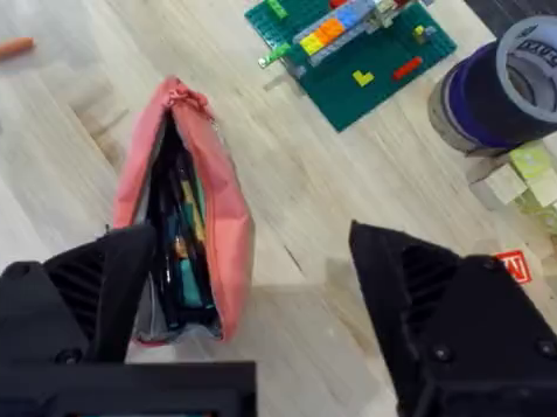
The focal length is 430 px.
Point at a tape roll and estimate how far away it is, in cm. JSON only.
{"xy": [524, 76], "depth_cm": 40.5}
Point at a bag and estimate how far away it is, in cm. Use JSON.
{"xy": [225, 204], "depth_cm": 33.3}
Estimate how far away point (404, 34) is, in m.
0.442
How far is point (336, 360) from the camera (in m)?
0.388
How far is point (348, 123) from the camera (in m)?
0.426
